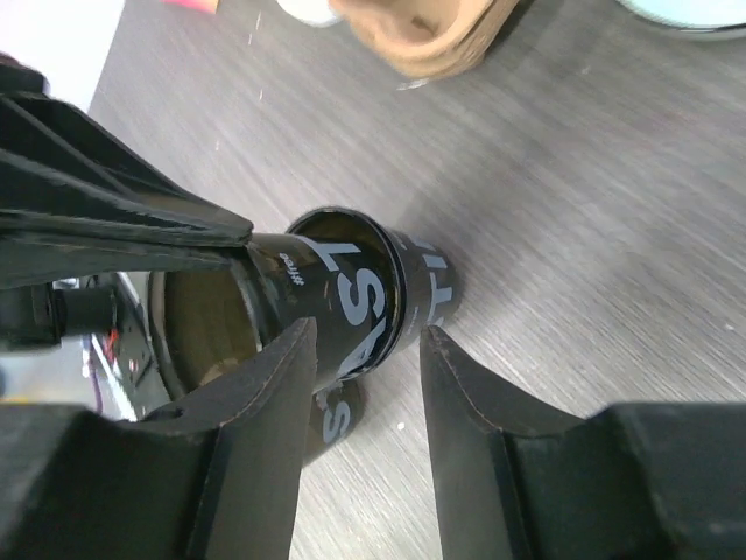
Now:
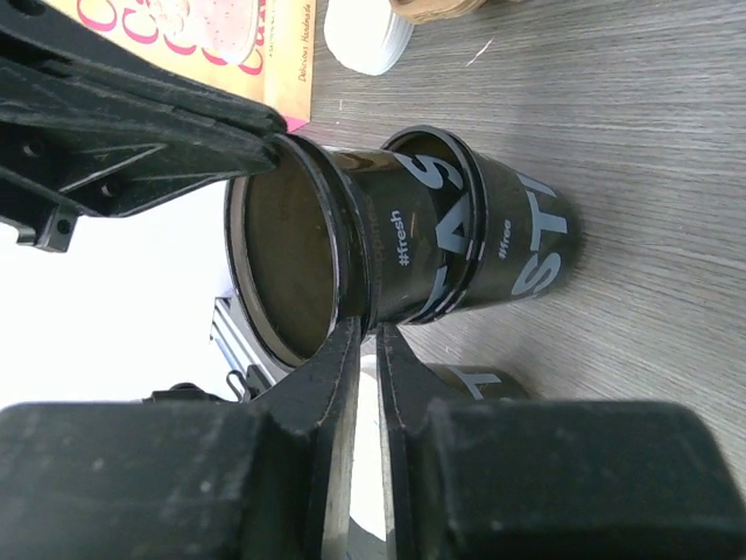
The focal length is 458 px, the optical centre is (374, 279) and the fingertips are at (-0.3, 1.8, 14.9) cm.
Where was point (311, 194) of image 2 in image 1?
[239, 294]
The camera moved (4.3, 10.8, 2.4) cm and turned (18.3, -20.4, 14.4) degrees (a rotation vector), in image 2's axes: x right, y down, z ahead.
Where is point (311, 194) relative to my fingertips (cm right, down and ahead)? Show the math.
Match in image 1: (239, 294)
Lens distortion: small
With the camera's turn undone = (239, 294) rotated by (-18.3, 20.4, -14.4) degrees = (429, 458)
Parallax in y = 458 - 194 = 264 px
Pixels from centre = 458 - 279 = 179 px
Depth = (focal length * move down - pixels from centre * move ahead) / parallax = (458 * 10.8 - 179 * 2.4) / 264 = (4946.4 - 429.6) / 264 = 4516.8 / 264 = 17.1 cm
Right of the camera = (x - centre x) * depth / focal length = (311 - 374) * 17.1 / 458 = -2.4 cm
Down from the camera = (y - centre y) * depth / focal length = (194 - 279) * 17.1 / 458 = -3.2 cm
Offset = (right, down, depth) - fingertips = (-2.4, -3.2, 17.1) - (-0.3, 1.8, 14.9) = (-2.1, -5.0, 2.2) cm
Would the fingertips close on that exact spot? no
